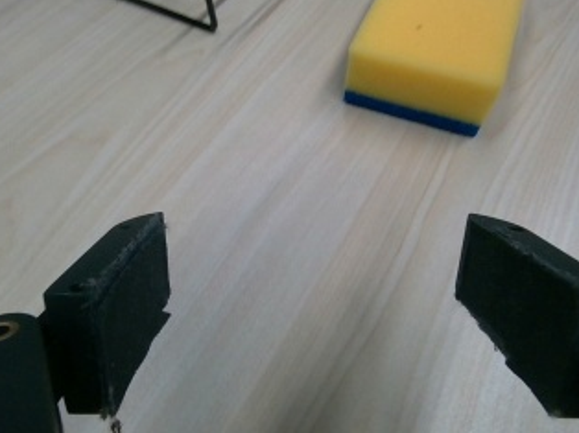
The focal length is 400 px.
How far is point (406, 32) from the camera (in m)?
0.188
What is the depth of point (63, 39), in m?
0.253
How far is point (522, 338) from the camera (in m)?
0.077
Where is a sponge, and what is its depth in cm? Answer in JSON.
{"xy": [436, 46], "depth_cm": 18.1}
